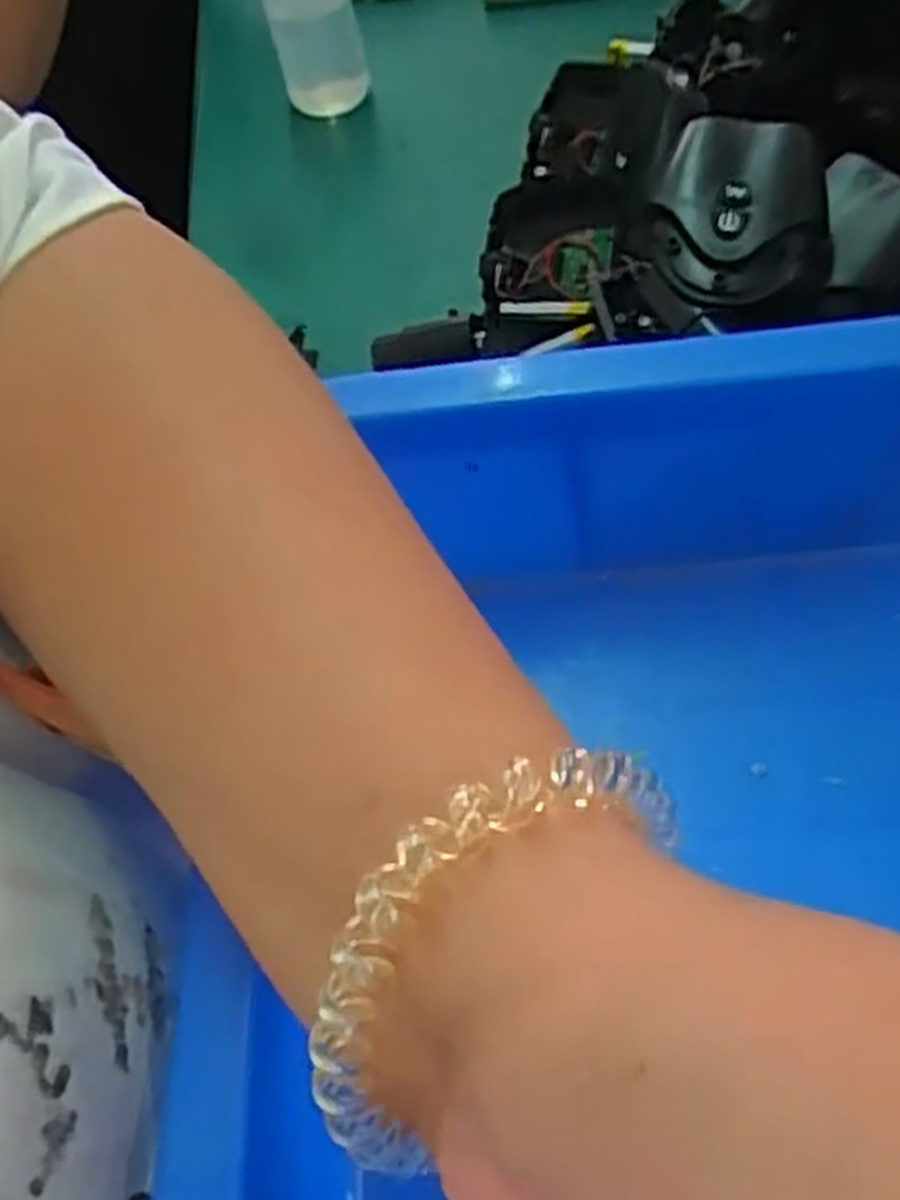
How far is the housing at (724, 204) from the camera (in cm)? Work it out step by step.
Edge pixels: (735, 119), (735, 316)
True size ~ 5.9 cm
Size in pixels = 316 - 119 = 197 px
Focal length ~ 1040 px
Distance from the camera = focal length * true size / size in pixels = 1040 * 5.9 / 197 = 31.1 cm
